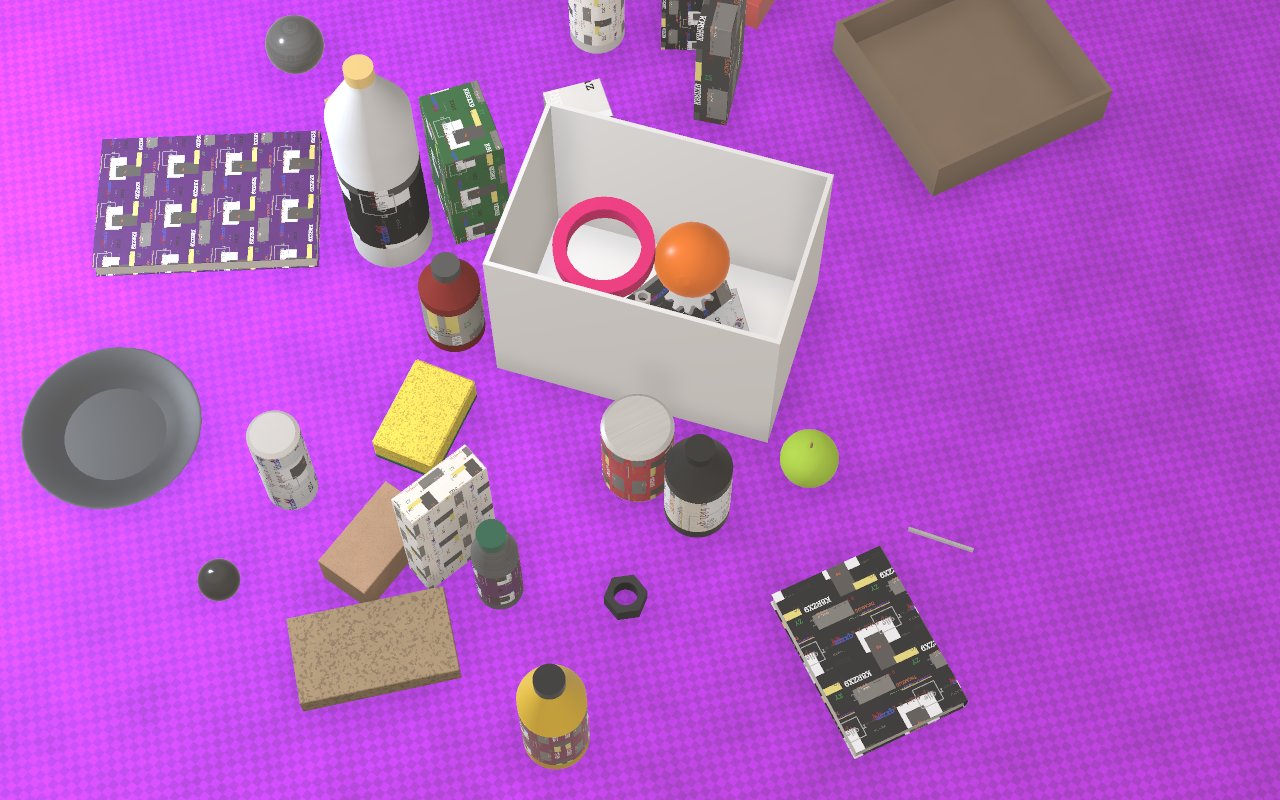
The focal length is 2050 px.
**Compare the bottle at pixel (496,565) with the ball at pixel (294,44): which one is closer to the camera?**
The bottle.

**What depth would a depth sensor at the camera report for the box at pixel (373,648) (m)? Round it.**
2.0 m.

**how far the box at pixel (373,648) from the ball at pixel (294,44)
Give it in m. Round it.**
0.7 m.

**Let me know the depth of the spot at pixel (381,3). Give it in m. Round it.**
2.4 m.

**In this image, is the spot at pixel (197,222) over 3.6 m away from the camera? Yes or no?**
No.

